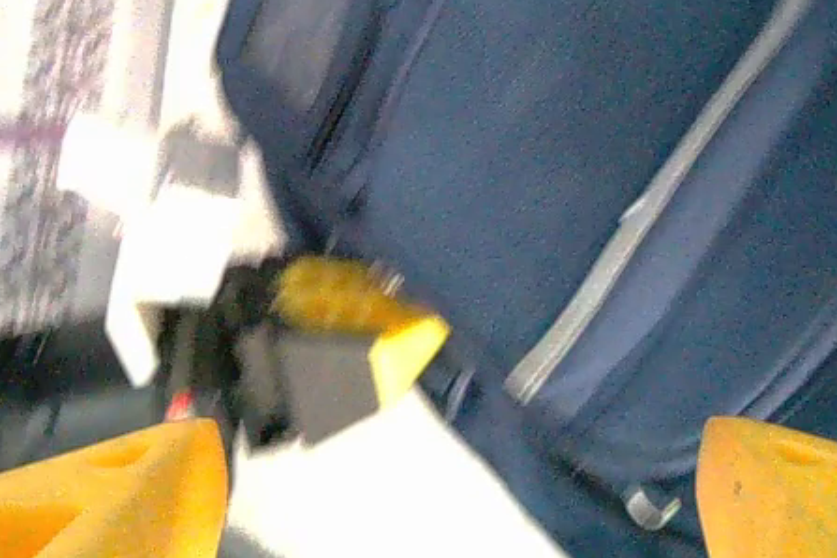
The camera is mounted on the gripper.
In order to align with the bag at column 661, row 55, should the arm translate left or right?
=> Right, no doubt.
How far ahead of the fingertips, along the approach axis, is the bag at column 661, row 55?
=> Approx. 11.6 centimeters.
